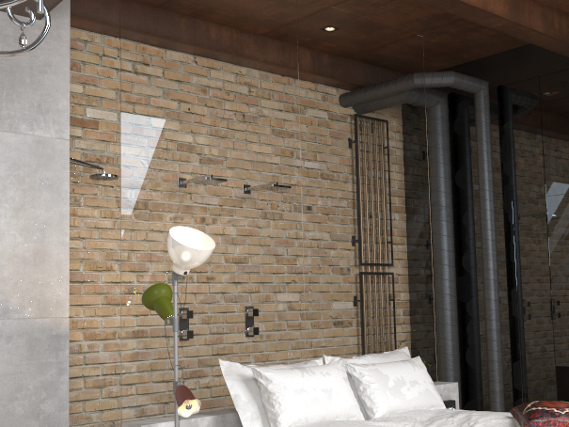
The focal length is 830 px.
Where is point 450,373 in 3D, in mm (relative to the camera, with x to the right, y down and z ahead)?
(1487, 1435, 7348)

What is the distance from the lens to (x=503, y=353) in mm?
7204

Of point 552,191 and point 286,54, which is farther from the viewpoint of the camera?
point 552,191

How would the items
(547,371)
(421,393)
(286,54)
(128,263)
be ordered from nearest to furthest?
(128,263), (421,393), (286,54), (547,371)

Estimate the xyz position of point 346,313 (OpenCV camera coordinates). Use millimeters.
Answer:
(453, 729, 6048)

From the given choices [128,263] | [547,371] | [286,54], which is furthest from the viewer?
[547,371]

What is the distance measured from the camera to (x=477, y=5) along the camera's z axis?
224 inches

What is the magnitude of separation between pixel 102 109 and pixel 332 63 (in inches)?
67.0

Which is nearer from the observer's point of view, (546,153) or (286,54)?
(286,54)

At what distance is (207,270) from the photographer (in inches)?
209

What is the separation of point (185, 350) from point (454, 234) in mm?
3428

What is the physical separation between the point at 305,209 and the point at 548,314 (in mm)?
2467

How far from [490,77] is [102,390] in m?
4.29

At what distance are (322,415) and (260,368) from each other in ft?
1.51

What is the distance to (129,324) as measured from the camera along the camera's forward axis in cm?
491

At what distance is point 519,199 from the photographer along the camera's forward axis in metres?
7.17

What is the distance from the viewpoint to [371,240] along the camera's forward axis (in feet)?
20.7

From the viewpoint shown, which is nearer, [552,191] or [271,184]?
[271,184]

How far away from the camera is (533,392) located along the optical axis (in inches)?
273

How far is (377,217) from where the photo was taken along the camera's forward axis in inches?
251

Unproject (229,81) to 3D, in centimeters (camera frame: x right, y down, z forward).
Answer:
(-36, -87, 558)

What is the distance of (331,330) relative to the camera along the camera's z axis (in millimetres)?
5932

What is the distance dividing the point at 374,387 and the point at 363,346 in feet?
2.60
